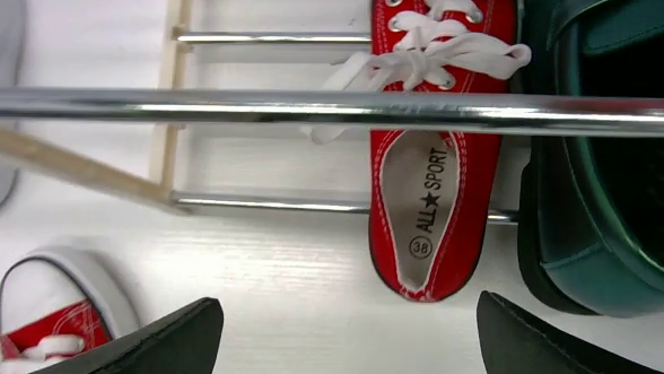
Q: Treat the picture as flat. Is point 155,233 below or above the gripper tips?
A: Above
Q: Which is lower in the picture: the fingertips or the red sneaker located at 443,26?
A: The fingertips
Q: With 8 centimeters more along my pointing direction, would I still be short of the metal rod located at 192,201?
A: Yes
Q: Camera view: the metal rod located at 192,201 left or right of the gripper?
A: Left
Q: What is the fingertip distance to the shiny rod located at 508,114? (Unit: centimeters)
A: 7.7 centimeters
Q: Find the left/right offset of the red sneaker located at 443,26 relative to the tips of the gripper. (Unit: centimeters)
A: Right: 4.6 centimeters
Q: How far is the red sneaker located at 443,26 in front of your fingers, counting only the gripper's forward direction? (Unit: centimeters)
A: 14.6 centimeters
